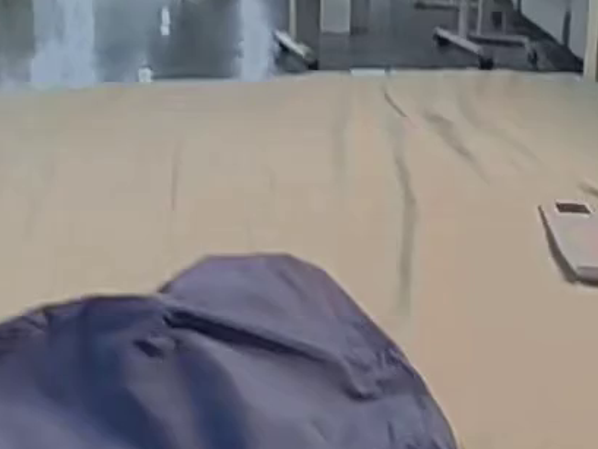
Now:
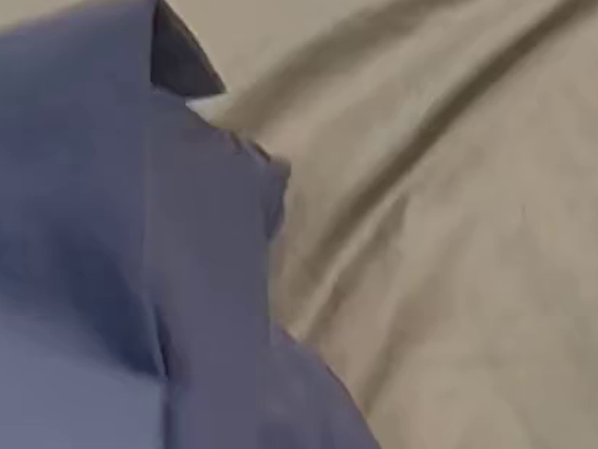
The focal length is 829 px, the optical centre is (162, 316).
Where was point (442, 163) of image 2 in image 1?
out of view
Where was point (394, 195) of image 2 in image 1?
out of view
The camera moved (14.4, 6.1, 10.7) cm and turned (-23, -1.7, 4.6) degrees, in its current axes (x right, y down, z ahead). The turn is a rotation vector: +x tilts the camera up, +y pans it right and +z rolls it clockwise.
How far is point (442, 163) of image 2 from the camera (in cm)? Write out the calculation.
Match in image 1: out of view, so can't triangulate
Estimated depth ~ 18.6 cm
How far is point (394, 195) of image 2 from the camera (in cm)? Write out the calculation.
Match in image 1: out of view, so can't triangulate
Estimated depth ~ 18.1 cm
